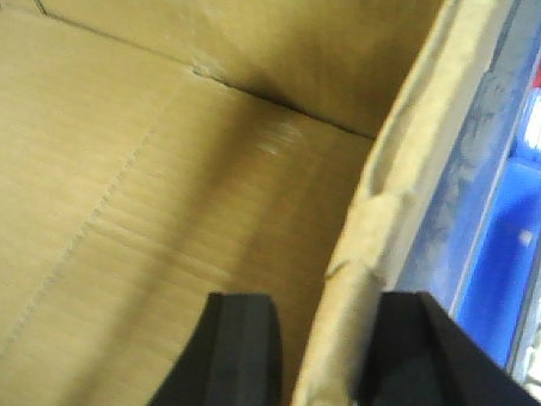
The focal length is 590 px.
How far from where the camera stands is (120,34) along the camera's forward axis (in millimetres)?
365

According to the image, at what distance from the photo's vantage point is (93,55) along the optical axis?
1.215 feet

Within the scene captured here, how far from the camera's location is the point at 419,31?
25.8 centimetres

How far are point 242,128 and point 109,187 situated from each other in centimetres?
8.0

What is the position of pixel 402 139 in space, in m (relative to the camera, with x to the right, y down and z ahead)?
(0.027, -0.013, 0.119)

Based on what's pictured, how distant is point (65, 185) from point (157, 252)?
6.7 cm

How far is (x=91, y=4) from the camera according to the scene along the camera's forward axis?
1.152 feet

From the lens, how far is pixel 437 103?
120mm

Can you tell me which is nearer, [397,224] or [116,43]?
[397,224]

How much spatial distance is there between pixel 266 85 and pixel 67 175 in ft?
0.394

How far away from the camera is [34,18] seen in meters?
0.388

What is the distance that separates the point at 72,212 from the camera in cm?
32.1

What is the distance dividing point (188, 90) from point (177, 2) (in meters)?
0.058

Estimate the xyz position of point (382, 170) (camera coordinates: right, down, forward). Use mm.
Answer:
(22, -6, 117)

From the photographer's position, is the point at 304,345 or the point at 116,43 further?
the point at 116,43

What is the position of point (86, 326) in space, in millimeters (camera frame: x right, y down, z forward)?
(-88, 59, 295)

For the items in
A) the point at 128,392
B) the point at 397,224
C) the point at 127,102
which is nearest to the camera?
the point at 397,224

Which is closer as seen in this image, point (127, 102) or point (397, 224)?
point (397, 224)

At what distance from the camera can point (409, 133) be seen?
4.68 inches

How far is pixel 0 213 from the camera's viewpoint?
323mm

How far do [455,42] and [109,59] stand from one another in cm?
28.4

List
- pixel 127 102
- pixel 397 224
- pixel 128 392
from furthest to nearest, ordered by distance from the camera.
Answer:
pixel 127 102 → pixel 128 392 → pixel 397 224
